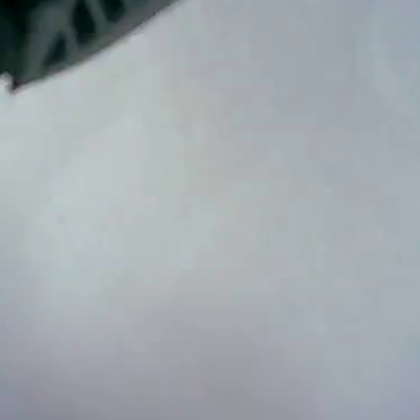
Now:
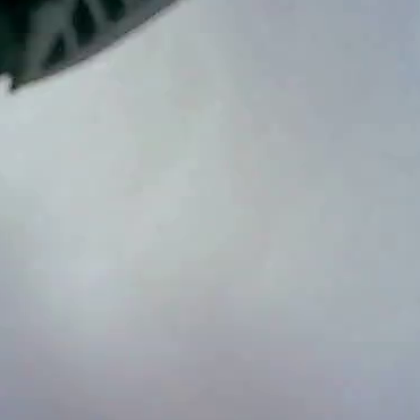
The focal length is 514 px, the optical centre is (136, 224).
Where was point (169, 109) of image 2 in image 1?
[210, 121]
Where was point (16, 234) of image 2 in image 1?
[44, 235]
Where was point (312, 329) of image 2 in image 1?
[328, 344]
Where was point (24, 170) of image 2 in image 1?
[59, 173]
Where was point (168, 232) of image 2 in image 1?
[196, 241]
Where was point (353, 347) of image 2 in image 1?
[366, 363]
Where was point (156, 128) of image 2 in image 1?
[194, 139]
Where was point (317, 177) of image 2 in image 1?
[348, 196]
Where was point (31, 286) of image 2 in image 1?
[54, 288]
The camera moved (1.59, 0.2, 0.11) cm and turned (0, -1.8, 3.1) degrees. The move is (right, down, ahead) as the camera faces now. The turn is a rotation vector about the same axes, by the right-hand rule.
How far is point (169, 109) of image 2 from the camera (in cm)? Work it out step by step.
Same point in image 1: (210, 121)
Lens distortion: small
Without the rotation = (210, 121) rotated by (0, 1.8, -3.1) degrees = (221, 116)
Shift in x = 221 − 169 = 52 px
Pixels from centre = 221 − 136 = 85 px
Depth = (focal length × move right − pixels from centre × move ahead) / shift = (514 × 1.59 − 85 × 0.11) / 52 = (817.26 − 9.35) / 52 = 807.91 / 52 = 15.5 cm
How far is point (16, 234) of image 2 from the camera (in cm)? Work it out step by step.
Same point in image 1: (44, 235)
Lens distortion: small
Without the rotation = (44, 235) rotated by (0, 1.8, -3.1) degrees = (61, 239)
Shift in x = 61 − 16 = 45 px
Pixels from centre = 61 − 136 = -75 px
Depth = (focal length × move right − pixels from centre × move ahead) / shift = (514 × 1.59 − (-75) × 0.11) / 45 = (817.26 − (-8.25)) / 45 = 825.51 / 45 = 18.3 cm
